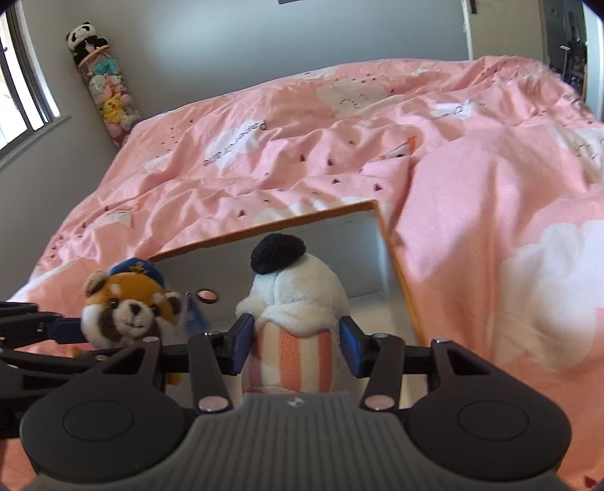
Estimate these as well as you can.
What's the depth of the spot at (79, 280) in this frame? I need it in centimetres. 33.9 centimeters
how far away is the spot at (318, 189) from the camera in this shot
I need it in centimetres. 40.0 centimeters
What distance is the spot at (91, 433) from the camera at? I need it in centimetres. 3.8 centimeters
